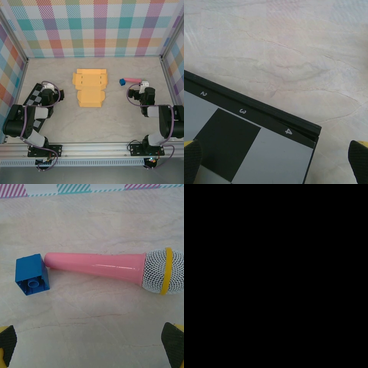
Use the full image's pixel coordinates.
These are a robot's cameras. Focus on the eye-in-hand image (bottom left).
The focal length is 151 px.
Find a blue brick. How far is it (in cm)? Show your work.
Location: (32, 273)
Edges: (26, 256), (35, 293)
Apparent size = sqrt((35 - 26)^2 + (293 - 256)^2) = 38 px
True size ≈ 4.8 cm
Distance from the camera = focal length * true size / apparent size = 151 * 4.8 / 38 = 19.1 cm
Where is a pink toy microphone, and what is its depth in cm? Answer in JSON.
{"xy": [112, 266], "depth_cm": 17.7}
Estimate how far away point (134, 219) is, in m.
0.278
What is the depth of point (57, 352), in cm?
14.9
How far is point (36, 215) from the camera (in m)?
0.322
